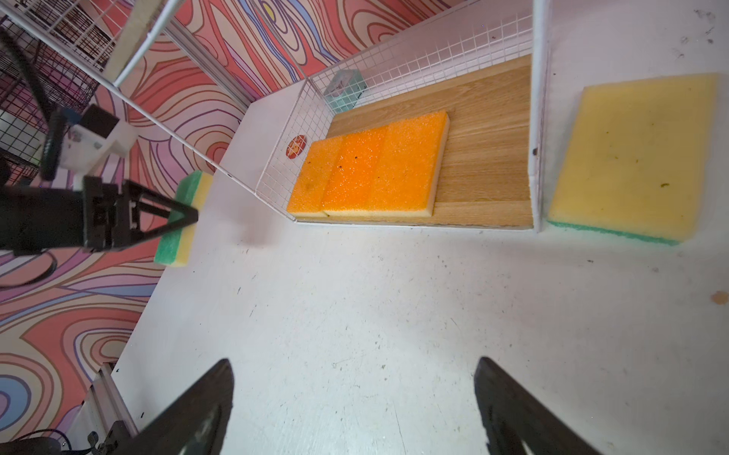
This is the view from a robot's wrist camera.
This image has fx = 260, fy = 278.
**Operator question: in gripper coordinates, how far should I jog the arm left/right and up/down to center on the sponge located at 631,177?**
Shift 19.5 centimetres right and 3.8 centimetres up.

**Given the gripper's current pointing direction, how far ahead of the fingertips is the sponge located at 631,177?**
10.6 centimetres along the approach axis.

